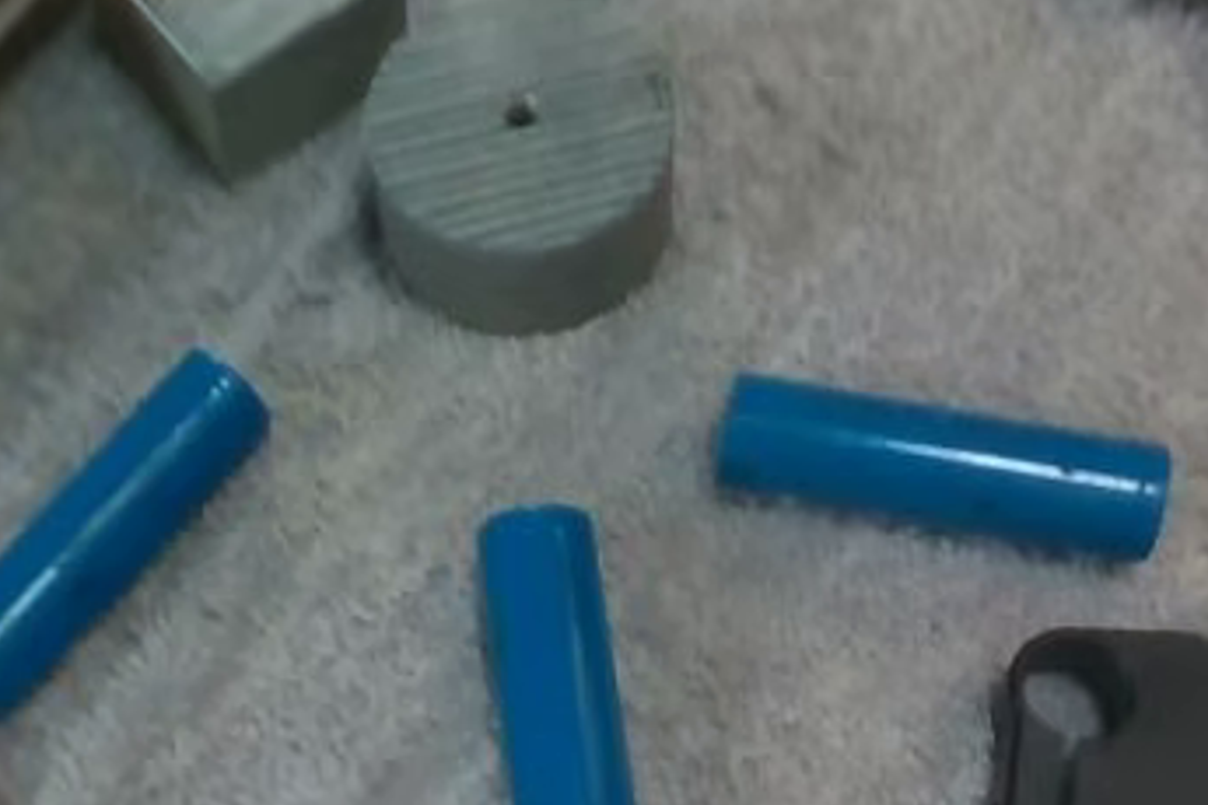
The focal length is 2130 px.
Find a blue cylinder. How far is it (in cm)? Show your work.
Location: (197, 428)
Edges: (57, 497), (140, 573)
Span in pixels = √((140 - 57)² + (573 - 497)²) = 113 px
True span ≈ 1.7 cm
Distance = focal length × true span / span in pixels = 2130 × 1.7 / 113 = 32.0 cm
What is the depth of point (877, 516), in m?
0.329
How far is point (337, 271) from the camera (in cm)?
36.0
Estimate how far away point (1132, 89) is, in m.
0.360
